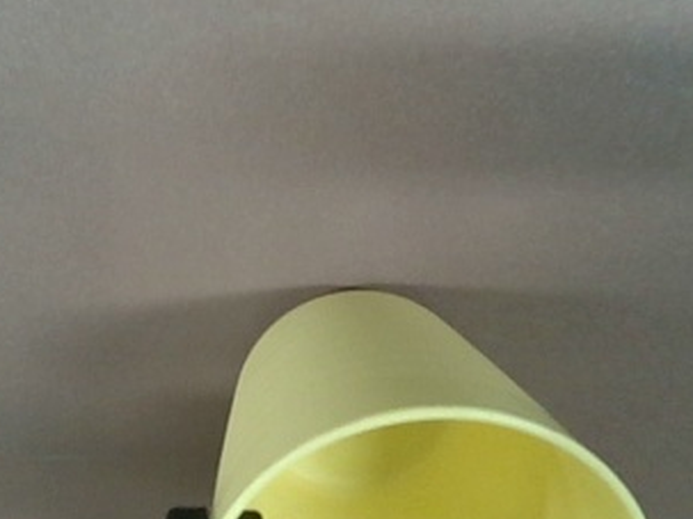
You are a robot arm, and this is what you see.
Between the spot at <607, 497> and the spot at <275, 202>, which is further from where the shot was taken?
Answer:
the spot at <275, 202>
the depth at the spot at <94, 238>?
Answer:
20.2cm
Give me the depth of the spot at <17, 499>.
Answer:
21.9cm
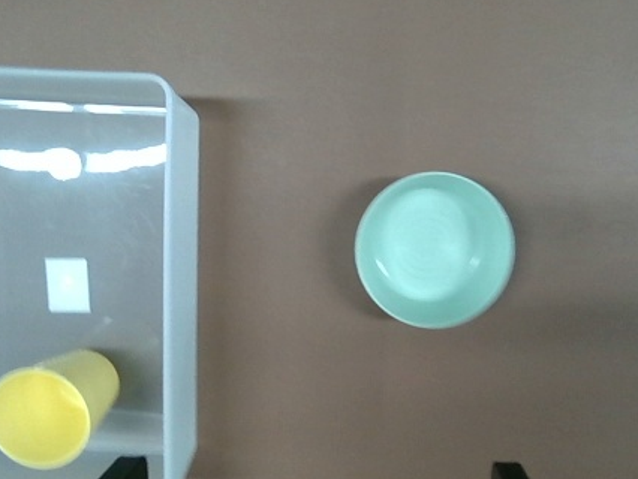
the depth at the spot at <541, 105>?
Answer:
46.5cm
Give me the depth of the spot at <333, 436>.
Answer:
50.3cm
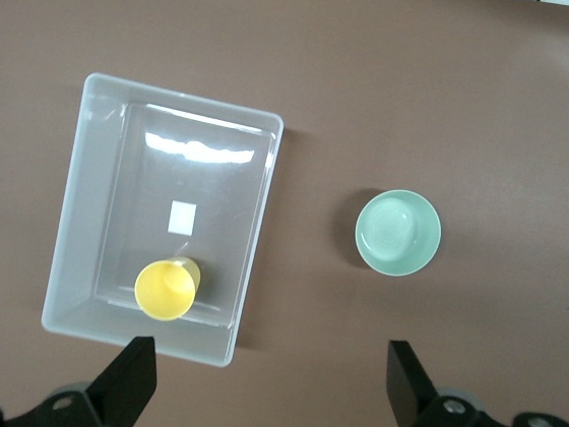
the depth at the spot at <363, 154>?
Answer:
57.3cm
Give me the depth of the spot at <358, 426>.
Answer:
60.3cm
